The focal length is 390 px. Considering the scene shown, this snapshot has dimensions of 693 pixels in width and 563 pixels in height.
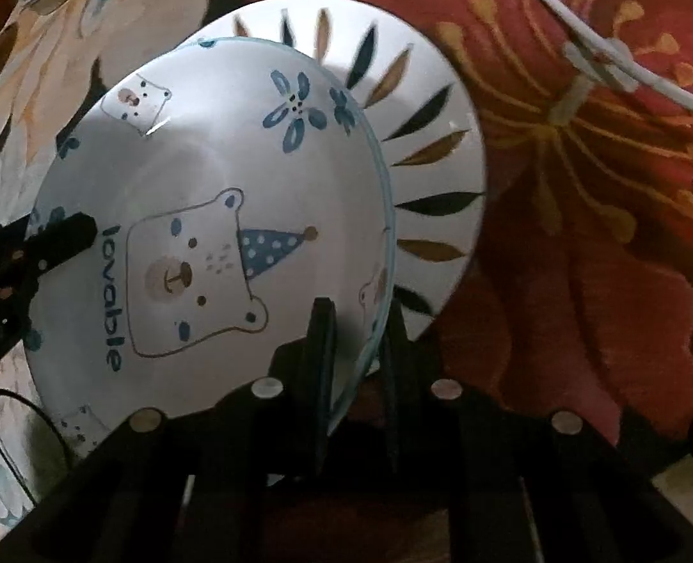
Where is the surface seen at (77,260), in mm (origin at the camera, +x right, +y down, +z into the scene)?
(-137, -5, 167)

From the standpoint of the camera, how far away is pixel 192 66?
146 mm

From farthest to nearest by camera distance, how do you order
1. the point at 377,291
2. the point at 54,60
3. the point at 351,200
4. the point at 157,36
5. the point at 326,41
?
the point at 54,60 → the point at 157,36 → the point at 326,41 → the point at 351,200 → the point at 377,291

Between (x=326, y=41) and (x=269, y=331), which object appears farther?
(x=326, y=41)

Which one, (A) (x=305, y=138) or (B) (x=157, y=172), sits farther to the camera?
(B) (x=157, y=172)

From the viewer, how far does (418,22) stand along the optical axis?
181 mm

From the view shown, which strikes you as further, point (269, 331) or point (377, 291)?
point (269, 331)

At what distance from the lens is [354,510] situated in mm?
180

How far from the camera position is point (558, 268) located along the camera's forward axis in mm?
164

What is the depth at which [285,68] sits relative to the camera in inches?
5.19

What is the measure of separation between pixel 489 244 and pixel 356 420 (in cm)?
10.4

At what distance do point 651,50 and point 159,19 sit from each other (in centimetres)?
34.3

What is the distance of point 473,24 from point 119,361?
0.828ft

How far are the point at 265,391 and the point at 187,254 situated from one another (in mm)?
101

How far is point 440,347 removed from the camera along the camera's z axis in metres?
0.177

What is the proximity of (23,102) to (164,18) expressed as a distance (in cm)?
19.4

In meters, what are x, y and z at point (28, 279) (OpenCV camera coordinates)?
(-0.146, 0.006, 0.138)

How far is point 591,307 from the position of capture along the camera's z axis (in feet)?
0.525

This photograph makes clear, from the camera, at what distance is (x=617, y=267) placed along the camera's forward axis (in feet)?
0.513

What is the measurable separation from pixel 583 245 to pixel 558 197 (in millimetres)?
26

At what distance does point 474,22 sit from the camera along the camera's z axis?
17.4cm

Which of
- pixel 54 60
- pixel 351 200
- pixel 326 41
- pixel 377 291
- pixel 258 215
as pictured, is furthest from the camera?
pixel 54 60

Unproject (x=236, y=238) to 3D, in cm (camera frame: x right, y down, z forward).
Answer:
(-4.5, -1.7, 15.5)
